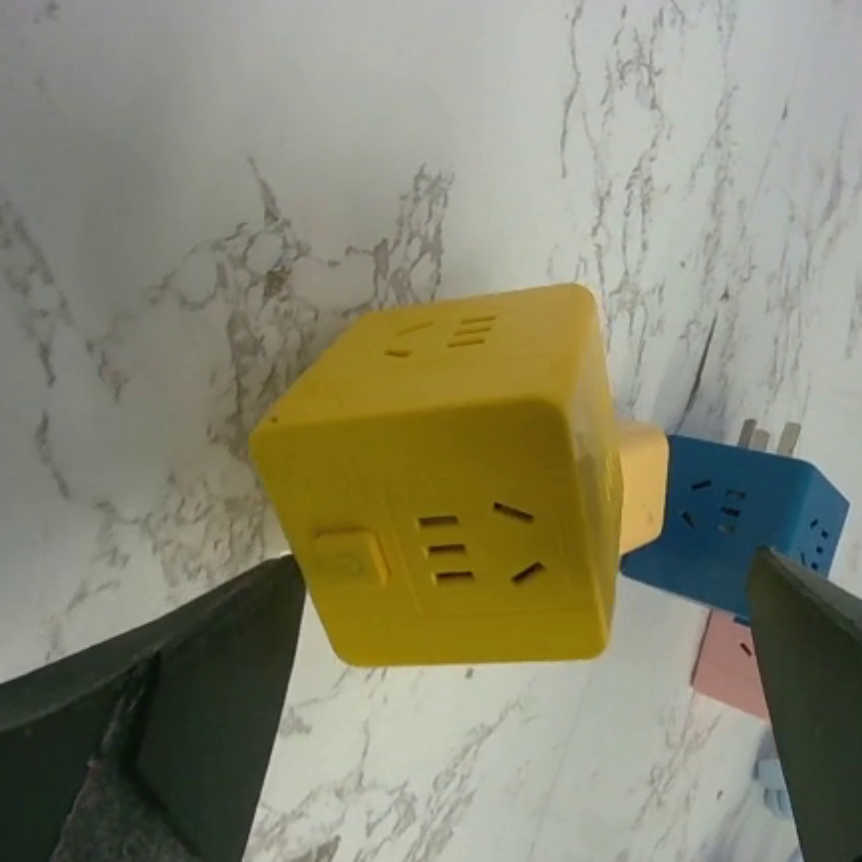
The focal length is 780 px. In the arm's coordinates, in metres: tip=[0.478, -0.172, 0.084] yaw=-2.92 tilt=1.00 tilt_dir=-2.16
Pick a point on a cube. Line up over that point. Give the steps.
Cube: at (449, 479)
Going straight down, the gripper lands at: (521, 577)
Error right in the image ≈ -0.020 m
Error up in the image ≈ 0.024 m
Image right, in the arm's axes = (cos(yaw), sin(yaw)) = (cos(-2.92), sin(-2.92)) = (-0.976, -0.220)
Image up, in the arm's axes = (-sin(yaw), cos(yaw)) = (0.220, -0.976)
Move = error right * image right + error up * image up = -0.020 * (-0.976, -0.220) + 0.024 * (0.220, -0.976) = (0.025, -0.019) m
Goal = tip + move = (0.478, -0.172) + (0.025, -0.019) = (0.503, -0.191) m
Length of the move = sqrt(0.025^2 + (-0.019)^2) = 0.031 m
Lined up to begin with (within 0.02 m)? 0.031 >= 0.02, so no
